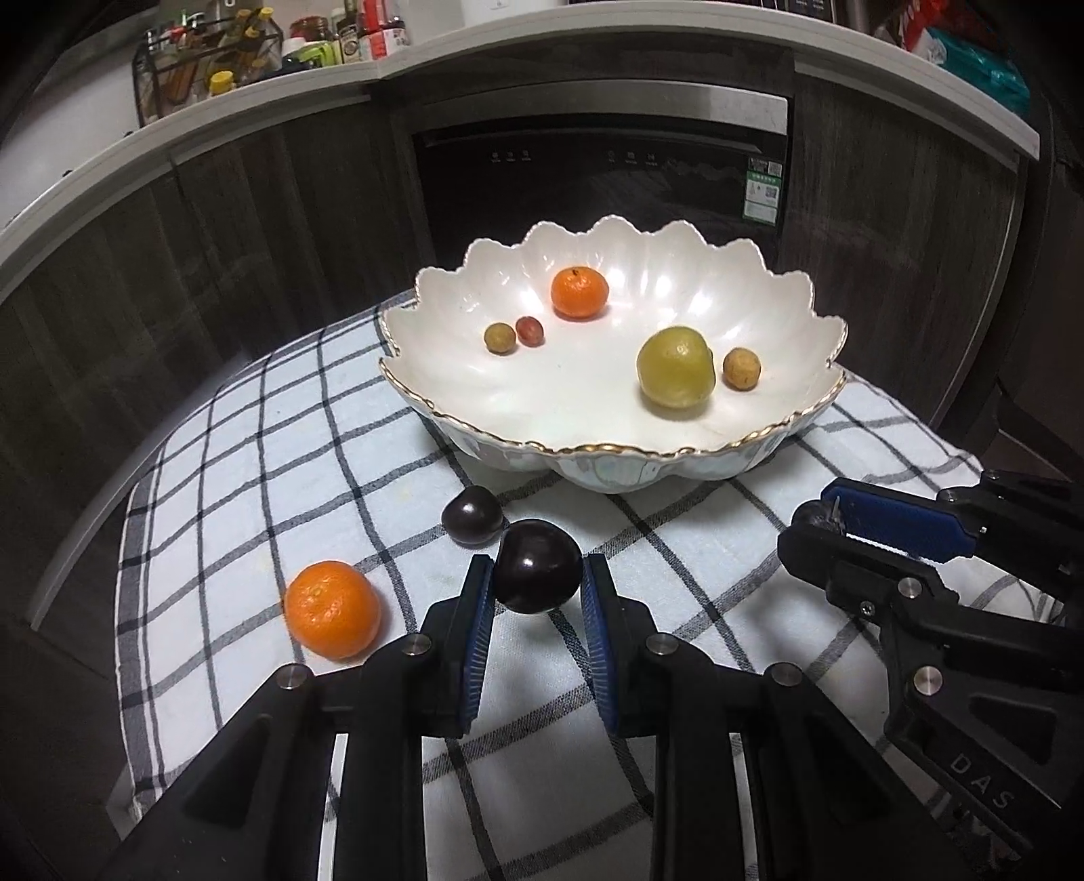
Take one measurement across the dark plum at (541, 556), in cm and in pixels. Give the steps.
True size ≈ 2.8 cm
Endpoints: (527, 614), (550, 523)
Apparent size = sqrt((550 - 527)^2 + (614 - 523)^2) = 94 px
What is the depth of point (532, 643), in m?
0.165
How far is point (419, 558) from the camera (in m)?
0.198
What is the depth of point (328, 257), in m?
0.566
